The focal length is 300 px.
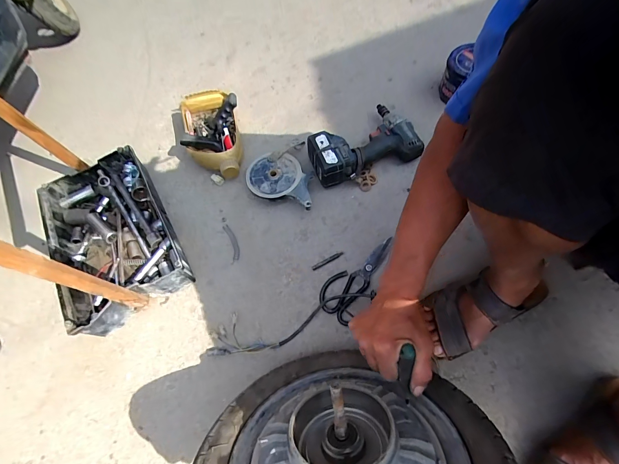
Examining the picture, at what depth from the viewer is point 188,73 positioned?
755mm

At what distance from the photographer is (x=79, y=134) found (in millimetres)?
752

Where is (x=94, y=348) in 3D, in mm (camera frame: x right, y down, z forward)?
(-405, 219, 573)

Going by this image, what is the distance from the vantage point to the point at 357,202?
65.8 centimetres

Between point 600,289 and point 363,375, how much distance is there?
0.45 meters

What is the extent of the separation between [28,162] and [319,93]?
0.74 meters

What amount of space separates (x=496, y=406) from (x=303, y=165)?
57.8cm

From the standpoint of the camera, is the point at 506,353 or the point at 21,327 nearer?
the point at 506,353

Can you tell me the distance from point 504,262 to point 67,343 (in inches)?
29.87

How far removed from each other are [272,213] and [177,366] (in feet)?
1.14

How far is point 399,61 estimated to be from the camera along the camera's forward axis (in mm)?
759

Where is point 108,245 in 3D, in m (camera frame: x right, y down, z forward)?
(-0.413, 0.028, 0.626)

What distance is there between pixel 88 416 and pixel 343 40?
0.97m

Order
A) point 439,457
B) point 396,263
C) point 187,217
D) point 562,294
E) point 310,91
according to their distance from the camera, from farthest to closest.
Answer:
1. point 310,91
2. point 187,217
3. point 562,294
4. point 396,263
5. point 439,457

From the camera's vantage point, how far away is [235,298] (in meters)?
0.60

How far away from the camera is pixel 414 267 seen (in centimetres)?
40.5

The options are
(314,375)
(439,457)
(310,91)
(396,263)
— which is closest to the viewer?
(439,457)

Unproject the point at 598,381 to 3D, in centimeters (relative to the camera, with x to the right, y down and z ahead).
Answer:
(45.8, 23.6, 48.2)

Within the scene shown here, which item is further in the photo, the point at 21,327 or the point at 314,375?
the point at 21,327

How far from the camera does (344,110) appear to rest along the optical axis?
0.74 metres

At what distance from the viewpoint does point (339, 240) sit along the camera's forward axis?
62.8cm

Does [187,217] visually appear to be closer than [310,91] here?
Yes

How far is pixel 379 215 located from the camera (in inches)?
25.32
